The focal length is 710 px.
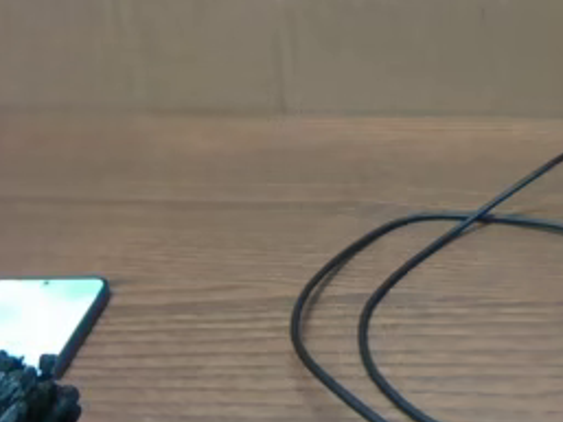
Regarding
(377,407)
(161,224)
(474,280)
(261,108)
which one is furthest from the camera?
(261,108)

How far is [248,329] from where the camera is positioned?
406 mm

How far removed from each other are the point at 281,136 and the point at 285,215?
5.24 inches

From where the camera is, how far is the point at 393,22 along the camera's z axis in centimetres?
59.4

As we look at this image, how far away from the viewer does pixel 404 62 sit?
60.8 centimetres

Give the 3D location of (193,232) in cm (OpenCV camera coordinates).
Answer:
(-5.6, 1.3, 50.0)

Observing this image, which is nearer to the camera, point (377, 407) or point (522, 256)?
point (377, 407)

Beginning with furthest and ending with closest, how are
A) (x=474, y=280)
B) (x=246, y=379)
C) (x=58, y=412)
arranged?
(x=474, y=280) → (x=246, y=379) → (x=58, y=412)

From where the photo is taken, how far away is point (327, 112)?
2.144 ft

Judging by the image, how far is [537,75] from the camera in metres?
0.580

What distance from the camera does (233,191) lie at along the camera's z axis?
543 millimetres

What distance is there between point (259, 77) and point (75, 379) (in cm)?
34.5

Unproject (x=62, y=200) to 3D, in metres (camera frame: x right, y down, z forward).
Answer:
(-0.159, -0.010, 0.563)

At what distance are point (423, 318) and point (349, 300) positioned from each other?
4.5 cm

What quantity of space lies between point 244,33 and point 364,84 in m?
0.117

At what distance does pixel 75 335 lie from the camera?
1.344ft

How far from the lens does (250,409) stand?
35.5 cm

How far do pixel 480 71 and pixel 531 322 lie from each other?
286 millimetres

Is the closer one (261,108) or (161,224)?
(161,224)

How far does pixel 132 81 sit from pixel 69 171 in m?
0.130

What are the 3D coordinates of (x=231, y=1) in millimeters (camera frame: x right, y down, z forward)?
(-43, -186, 626)

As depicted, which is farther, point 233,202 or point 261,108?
point 261,108

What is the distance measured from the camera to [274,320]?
408mm
